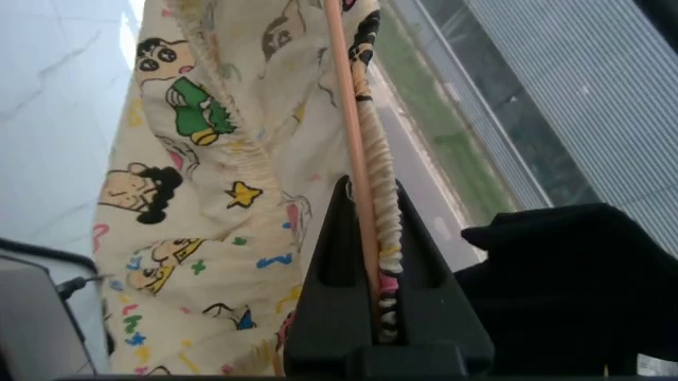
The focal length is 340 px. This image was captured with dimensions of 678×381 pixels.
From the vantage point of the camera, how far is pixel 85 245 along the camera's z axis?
1.041 m
